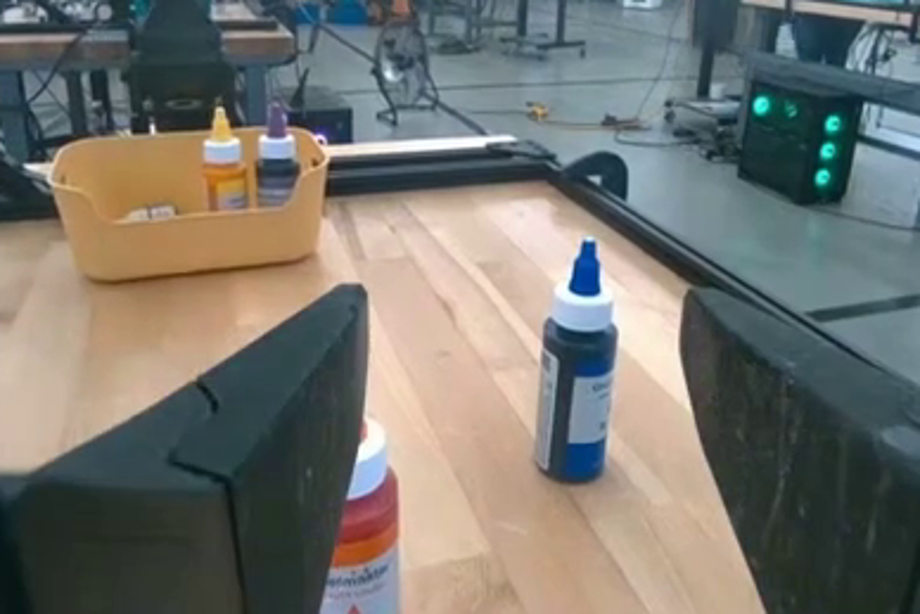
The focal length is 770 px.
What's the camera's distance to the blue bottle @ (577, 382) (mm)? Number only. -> 357
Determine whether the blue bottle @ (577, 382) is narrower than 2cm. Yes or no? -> No.
